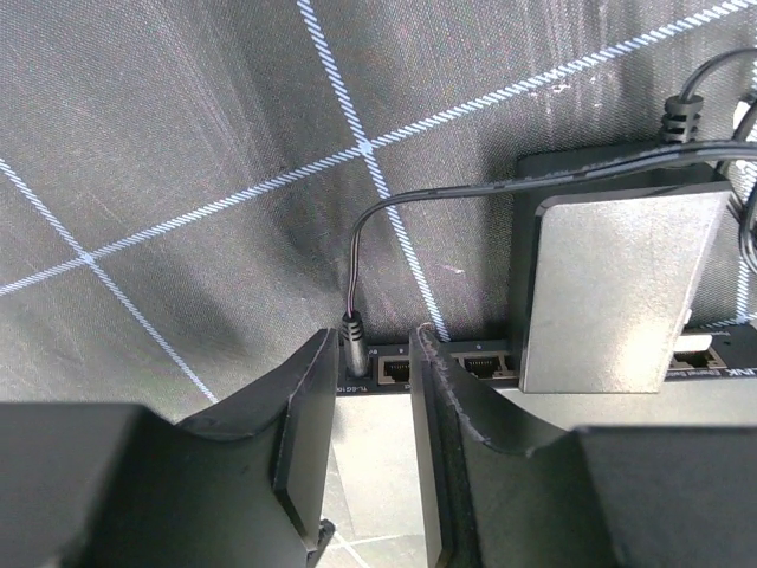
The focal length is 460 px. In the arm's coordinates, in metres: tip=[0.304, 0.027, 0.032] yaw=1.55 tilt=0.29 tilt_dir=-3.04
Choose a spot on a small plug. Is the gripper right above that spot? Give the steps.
Small plug: pixel (353, 334)
Spot straight below the gripper: (374, 302)
Gap right in the picture ≈ -0.007 m
Gap up in the picture ≈ -0.005 m
Picture right, in the arm's axes = (cos(yaw), sin(yaw)) = (cos(1.55), sin(1.55)) = (0.021, 1.000)
Picture up, in the arm's axes = (-sin(yaw), cos(yaw)) = (-1.000, 0.021)
Move = gap right × picture right + gap up × picture up = -0.007 × (0.021, 1.000) + (-0.005) × (-1.000, 0.021) = (0.005, -0.007) m
New position = tip + move = (0.304, 0.027) + (0.005, -0.007) = (0.309, 0.020) m
Distance to move = √(0.005² + (-0.007)²) = 0.009 m
Lined up (within 0.02 m)? 0.009 < 0.02, so yes
